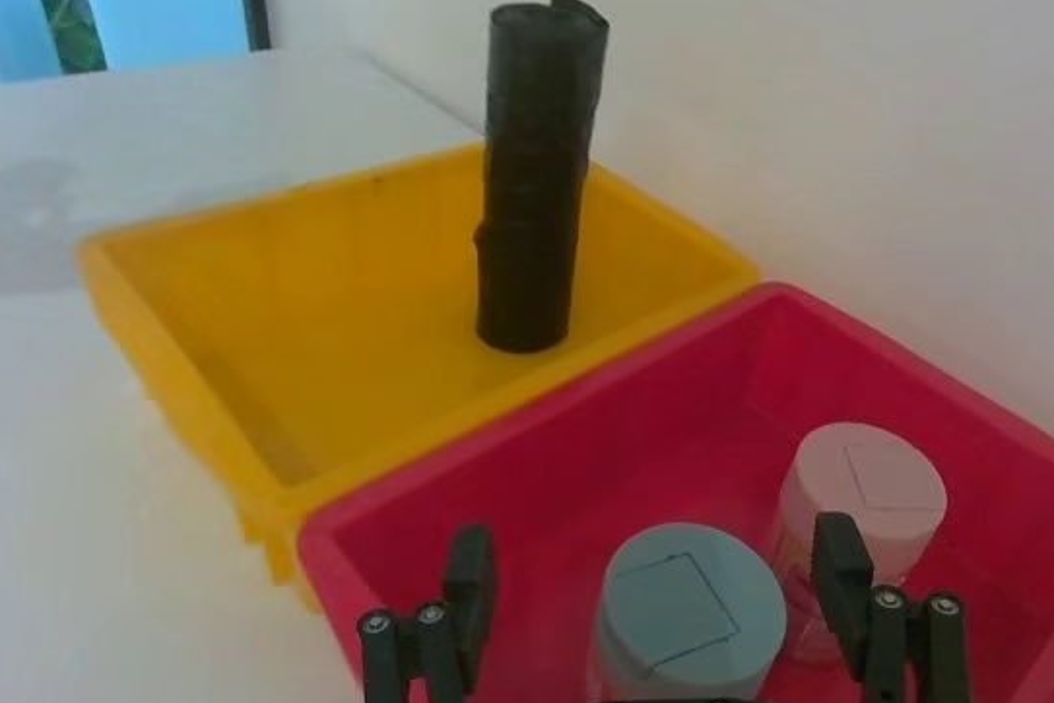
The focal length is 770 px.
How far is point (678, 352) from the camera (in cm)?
28.9
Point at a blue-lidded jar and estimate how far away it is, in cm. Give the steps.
Pixel: (686, 612)
Endpoints: (598, 610), (787, 610)
Apparent span = 787 − 598 = 189 px
Actual span ≈ 4.4 cm
Depth = focal length × actual span / apparent span = 770 × 4.4 / 189 = 17.9 cm
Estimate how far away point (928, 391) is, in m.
0.28
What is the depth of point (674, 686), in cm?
16.4
